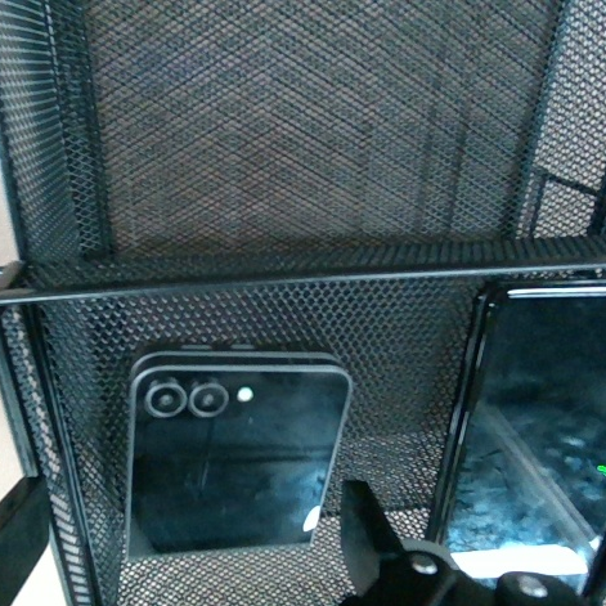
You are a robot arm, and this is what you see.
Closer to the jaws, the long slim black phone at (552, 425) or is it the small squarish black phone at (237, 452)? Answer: the small squarish black phone
